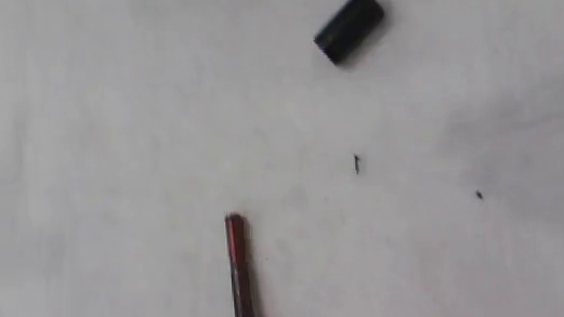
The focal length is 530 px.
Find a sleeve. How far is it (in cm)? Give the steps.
Pixel: (348, 25)
Endpoints: (336, 14), (364, 39)
Size in pixels = √((364 − 336)² + (39 − 14)²) = 38 px
Actual size ≈ 1.7 cm
Distance = focal length × actual size ÷ size in pixels = 530 × 1.7 ÷ 38 = 23.7 cm
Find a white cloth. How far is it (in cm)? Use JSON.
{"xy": [78, 142], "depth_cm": 31.8}
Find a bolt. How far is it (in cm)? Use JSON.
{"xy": [240, 277], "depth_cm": 26.0}
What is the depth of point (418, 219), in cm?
23.1
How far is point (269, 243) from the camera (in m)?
0.260
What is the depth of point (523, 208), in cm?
21.4
